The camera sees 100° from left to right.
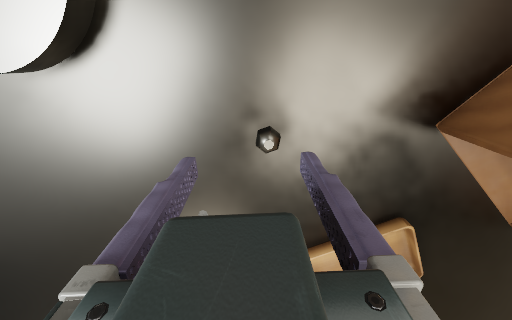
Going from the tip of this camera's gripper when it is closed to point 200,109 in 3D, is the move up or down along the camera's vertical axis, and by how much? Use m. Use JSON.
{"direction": "up", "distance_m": 0.052}

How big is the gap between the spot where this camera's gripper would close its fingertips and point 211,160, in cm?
7.3

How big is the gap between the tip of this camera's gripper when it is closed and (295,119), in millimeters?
75

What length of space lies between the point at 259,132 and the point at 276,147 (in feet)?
0.072

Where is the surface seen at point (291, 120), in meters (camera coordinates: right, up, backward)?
(0.035, 0.039, -0.212)

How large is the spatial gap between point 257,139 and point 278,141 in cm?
2.0

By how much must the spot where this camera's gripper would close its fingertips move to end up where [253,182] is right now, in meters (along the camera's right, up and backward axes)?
(0.003, -0.022, -0.072)

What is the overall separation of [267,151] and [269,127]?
23 millimetres

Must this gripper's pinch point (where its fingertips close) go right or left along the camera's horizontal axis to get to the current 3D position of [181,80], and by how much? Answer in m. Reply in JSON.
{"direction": "left", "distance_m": 0.062}

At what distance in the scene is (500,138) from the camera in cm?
16.3

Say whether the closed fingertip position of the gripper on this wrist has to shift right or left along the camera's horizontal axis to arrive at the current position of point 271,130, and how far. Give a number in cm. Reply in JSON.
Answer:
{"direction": "right", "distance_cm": 2.0}

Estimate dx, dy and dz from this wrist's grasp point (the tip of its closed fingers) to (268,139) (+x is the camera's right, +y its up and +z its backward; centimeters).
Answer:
(1.7, 2.2, -3.2)

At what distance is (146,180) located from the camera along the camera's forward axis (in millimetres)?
237

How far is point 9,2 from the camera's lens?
0.146 metres

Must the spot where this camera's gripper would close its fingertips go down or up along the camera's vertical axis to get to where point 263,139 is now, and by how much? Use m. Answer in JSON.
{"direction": "up", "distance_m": 0.022}

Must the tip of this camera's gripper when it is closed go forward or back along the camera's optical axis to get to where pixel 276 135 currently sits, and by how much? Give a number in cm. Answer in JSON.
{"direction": "forward", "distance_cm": 3.6}

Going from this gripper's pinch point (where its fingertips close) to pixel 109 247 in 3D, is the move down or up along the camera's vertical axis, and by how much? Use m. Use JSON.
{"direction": "down", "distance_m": 0.031}

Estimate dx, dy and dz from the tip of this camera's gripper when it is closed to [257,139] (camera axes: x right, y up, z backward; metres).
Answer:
(0.007, 0.023, -0.038)

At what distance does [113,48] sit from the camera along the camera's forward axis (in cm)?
18.3

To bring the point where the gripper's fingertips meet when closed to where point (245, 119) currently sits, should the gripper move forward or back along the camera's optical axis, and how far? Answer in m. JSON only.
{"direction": "forward", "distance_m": 0.042}
